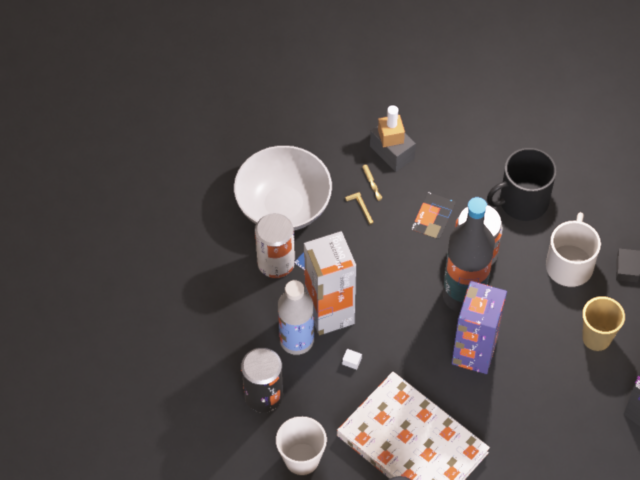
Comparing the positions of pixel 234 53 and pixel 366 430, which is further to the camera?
pixel 234 53

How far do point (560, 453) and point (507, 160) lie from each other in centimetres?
53.1

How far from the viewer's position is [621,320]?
272.7 centimetres

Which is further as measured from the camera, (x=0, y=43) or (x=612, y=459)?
(x=0, y=43)

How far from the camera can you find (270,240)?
108.66 inches

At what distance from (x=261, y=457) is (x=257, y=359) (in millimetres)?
173

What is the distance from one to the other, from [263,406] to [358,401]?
165 mm

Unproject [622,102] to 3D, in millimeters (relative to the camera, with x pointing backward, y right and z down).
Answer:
(-3049, 573, -261)

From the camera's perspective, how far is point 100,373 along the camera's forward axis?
2770mm

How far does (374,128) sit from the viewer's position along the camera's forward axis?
2.96m

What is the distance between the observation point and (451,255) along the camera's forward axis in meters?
2.69

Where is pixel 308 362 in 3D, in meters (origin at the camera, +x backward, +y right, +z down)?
(-2.778, -0.020, 0.212)

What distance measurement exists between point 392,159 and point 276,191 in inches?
8.69

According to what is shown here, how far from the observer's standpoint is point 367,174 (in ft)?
9.71

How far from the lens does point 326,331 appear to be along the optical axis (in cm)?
280.1

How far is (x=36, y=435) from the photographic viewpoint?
2713mm

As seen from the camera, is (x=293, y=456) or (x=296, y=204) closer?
(x=293, y=456)

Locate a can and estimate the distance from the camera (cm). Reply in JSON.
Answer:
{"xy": [262, 380], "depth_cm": 262.7}

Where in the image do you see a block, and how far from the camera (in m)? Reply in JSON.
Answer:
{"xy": [628, 265], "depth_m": 2.842}
